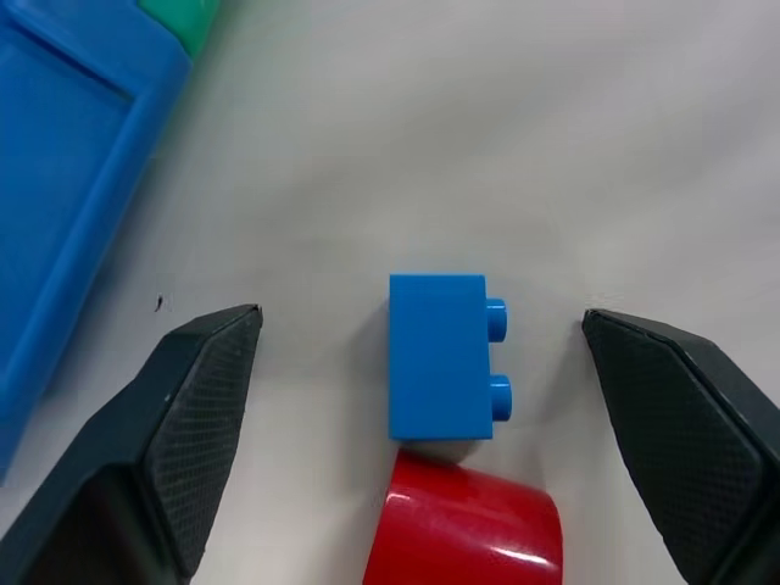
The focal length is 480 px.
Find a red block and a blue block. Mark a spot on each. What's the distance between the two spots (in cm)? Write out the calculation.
Red block: pixel (469, 531), depth ~ 8.1 cm
Blue block: pixel (434, 357), depth ~ 8.6 cm
Offset across the image ~ 3.0 cm
Depth offset = 8.6 - 8.1 = 0.5 cm
Total distance = sqrt(offset across the image**2 + depth offset**2) = sqrt(3.0**2 + 0.5**2) = 3.0 cm
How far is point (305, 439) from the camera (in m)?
0.099
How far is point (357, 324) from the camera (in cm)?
10.4
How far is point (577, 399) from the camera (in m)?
0.099
